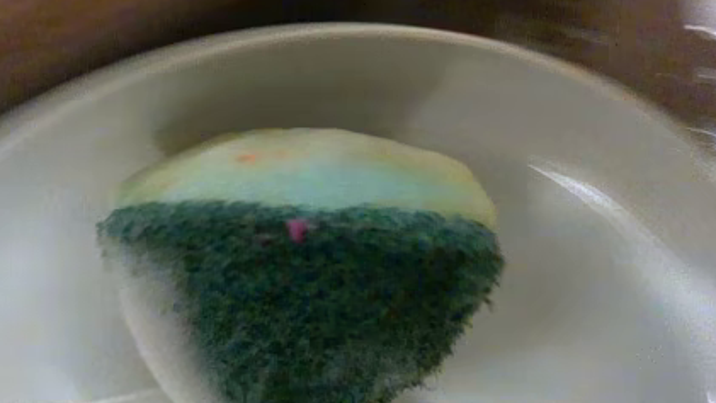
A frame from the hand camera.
Query: i need the depth for the sponge at (310, 310)
Give it in inches. Roughly is fine.
Result: The sponge at (310, 310) sits about 3 inches away.
Query: quick check: pixel (177, 124) or pixel (556, 172) closer to cam?
Result: Pixel (177, 124) sits closer.
Query: Say the depth of pixel (619, 2). Give it in inches. Roughly is fine.
Result: About 4 inches.
Query: When you look at this photo, can you tell me which of the two, pixel (628, 34) or pixel (56, 172), is positioned farther away from the camera that took it?
Result: The more distant is pixel (628, 34).
Query: Find the depth of pixel (4, 281). Give it in inches. Roughly is fine.
Result: 3 inches, roughly.
